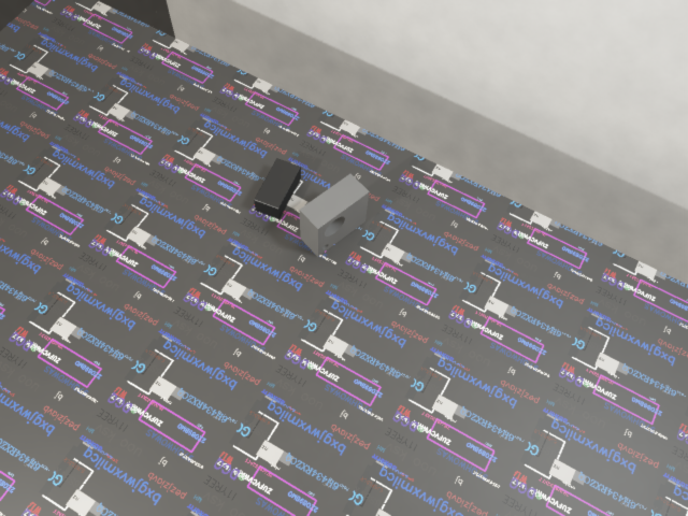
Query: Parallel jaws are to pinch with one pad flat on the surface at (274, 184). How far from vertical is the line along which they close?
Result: ~0°
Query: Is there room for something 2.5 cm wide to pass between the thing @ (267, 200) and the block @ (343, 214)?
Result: Yes
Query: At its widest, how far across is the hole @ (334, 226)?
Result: ~4.3 cm
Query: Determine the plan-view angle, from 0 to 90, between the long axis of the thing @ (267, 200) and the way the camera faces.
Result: ~18°
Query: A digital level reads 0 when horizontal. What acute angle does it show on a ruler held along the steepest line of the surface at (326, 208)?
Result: ~0°
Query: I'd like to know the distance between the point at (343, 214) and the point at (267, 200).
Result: ~14.2 cm
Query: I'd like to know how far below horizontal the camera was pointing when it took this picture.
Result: ~63°
